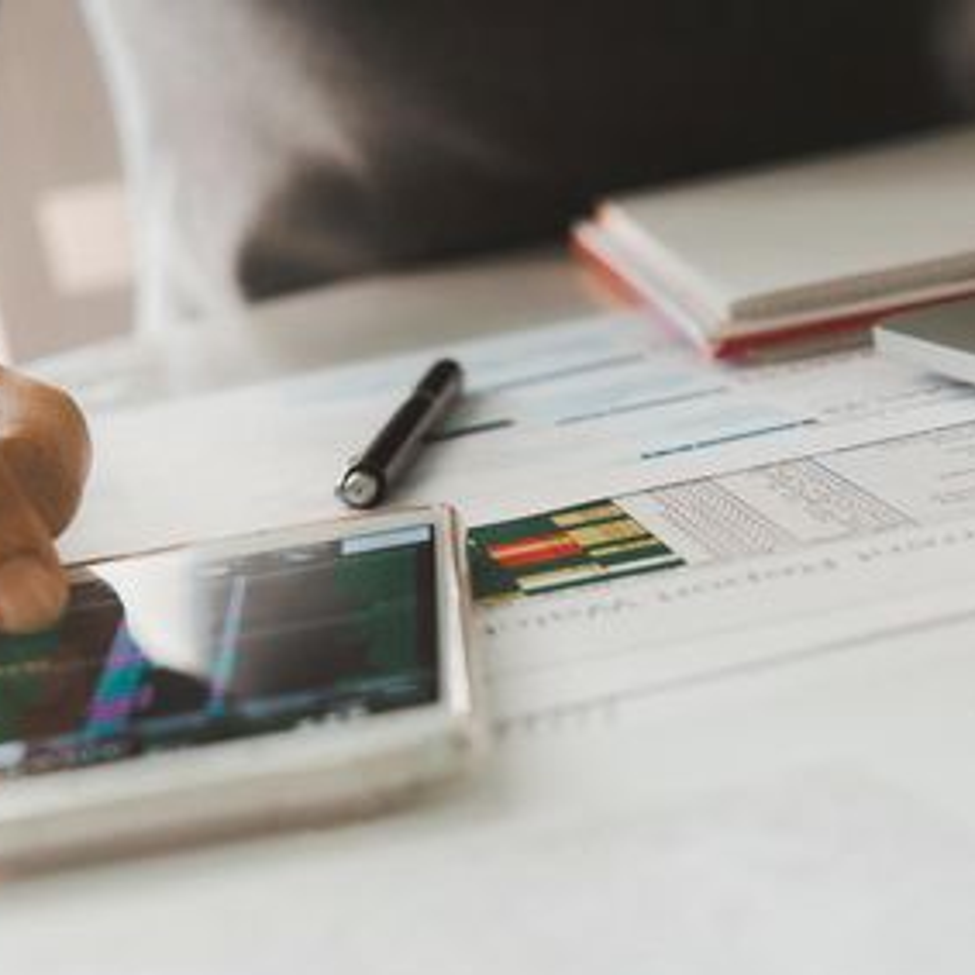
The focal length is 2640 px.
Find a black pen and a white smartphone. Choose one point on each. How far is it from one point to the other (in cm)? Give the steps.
Black pen: at (401, 439), depth ≈ 73.8 cm
White smartphone: at (191, 701), depth ≈ 56.8 cm
Gap across the image ≈ 7.9 cm
Depth gap = 73.8 - 56.8 = 17.0 cm
Straight-line distance = √(gap across the image² + depth gap²) = √(7.9² + 17.0²) = 18.7 cm
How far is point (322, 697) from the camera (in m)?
0.560
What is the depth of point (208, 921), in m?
0.519
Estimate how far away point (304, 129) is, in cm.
107.0
